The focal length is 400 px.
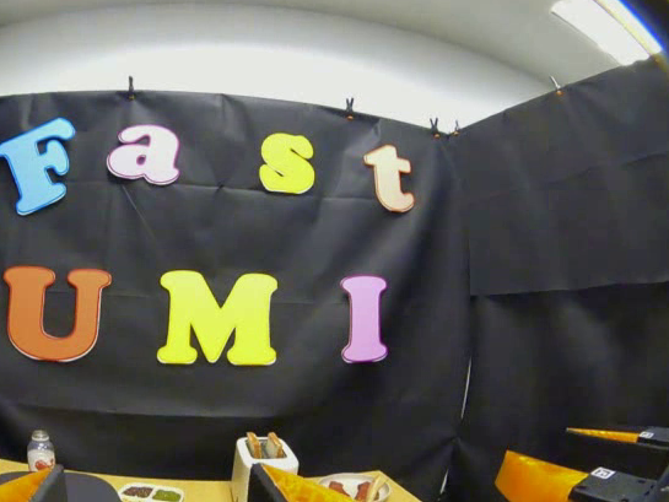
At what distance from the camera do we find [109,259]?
928 millimetres

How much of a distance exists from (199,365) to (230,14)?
5.982 feet

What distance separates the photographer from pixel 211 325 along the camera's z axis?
1002 mm

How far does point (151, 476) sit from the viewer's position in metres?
0.801

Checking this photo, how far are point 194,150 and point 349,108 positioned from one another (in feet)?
2.022

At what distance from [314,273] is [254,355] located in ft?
1.053

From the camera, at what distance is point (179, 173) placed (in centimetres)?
107.6

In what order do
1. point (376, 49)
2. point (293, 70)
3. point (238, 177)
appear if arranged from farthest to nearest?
point (376, 49) → point (293, 70) → point (238, 177)

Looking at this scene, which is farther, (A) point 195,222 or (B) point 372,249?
(B) point 372,249

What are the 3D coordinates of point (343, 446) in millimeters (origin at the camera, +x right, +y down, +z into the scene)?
(71, 622, 1022)

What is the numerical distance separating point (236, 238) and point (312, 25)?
150.8cm

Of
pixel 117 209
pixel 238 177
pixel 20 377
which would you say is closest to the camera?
pixel 20 377

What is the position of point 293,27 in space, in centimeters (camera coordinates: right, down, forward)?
(-6.1, -128.8, 172.3)

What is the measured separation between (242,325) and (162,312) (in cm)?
22.5

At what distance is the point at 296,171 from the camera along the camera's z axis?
123.2cm

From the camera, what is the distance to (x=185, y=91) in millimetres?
1210

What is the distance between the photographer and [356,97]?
1.466 m

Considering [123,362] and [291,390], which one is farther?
[291,390]

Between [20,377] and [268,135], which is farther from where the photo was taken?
[268,135]

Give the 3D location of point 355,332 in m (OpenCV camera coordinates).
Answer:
(0.069, 0.261, 1.138)

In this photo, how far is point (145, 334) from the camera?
91.7 cm

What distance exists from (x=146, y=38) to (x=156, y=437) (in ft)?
5.891

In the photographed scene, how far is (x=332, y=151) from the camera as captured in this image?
1.316 meters
